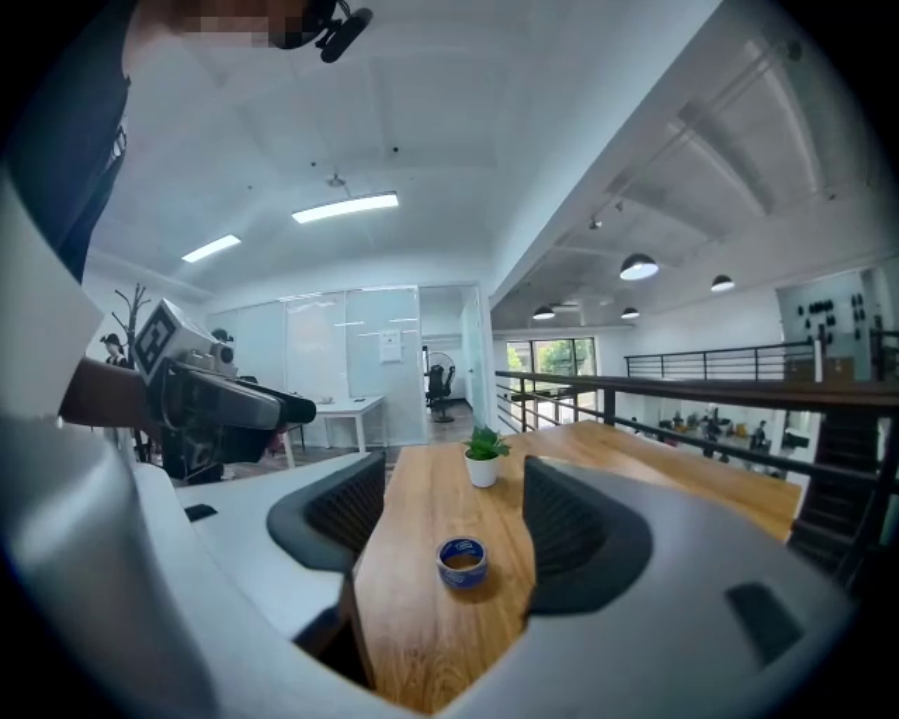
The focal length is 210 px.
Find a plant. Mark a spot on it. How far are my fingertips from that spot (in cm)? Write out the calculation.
Where the fingertips would meet: at (438, 454), depth ~ 10.7 cm
Plant: at (485, 445), depth ~ 58.1 cm
Ahead = object depth - fingertip depth = 58.1 - 10.7 = 47.4 cm
Right of the fingertips ~ 10.3 cm
Down from the fingertips ~ 21.1 cm
Distance = sqrt(ahead**2 + right**2 + down**2) = sqrt(47.4**2 + 10.3**2 + 21.1**2) = 52.9 cm
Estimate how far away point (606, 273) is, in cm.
472.4
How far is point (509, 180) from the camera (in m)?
1.934
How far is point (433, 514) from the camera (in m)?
0.461
